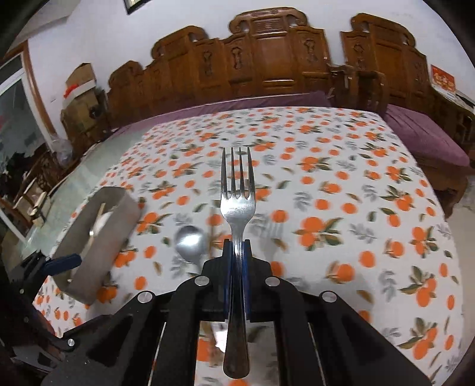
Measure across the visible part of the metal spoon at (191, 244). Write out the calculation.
Real span ≈ 4.4 cm
Endpoints: (184, 260), (199, 228)
Span in pixels = √((199 - 184)² + (260 - 228)²) = 35 px
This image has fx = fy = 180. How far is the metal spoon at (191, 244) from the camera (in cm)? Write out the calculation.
Depth = focal length × real span / span in pixels = 180 × 4.4 / 35 = 22.6 cm
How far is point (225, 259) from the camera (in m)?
0.10
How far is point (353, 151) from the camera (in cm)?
29.5
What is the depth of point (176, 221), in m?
0.27
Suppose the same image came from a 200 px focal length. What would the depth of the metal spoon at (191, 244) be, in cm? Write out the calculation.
Depth = focal length × real span / span in pixels = 200 × 4.4 / 35 = 25.1 cm
